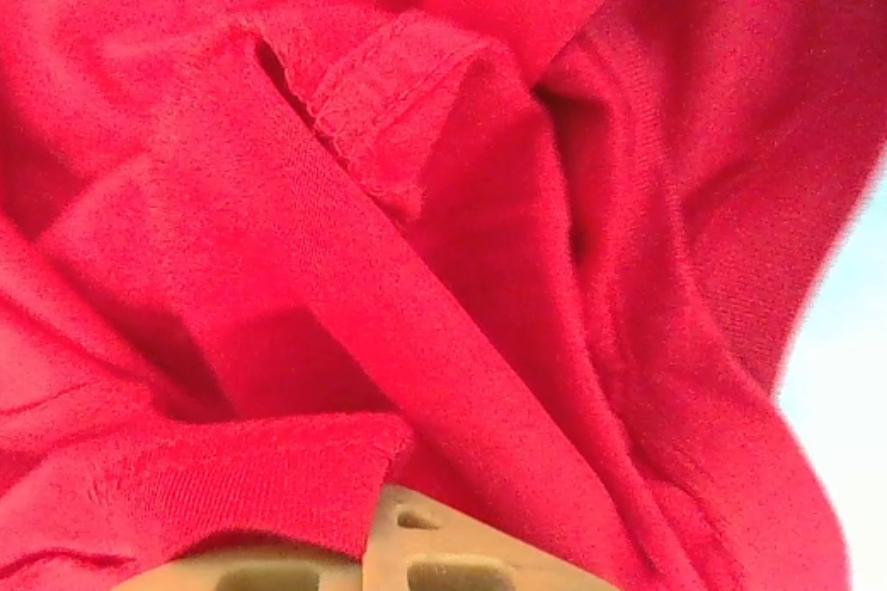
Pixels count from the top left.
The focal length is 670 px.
the t-shirt at (334, 133) distance from viewpoint = 8.7 centimeters
shift to point the jaws at the t-shirt at (334, 133) = Left 0.4 centimeters / up 5.0 centimeters
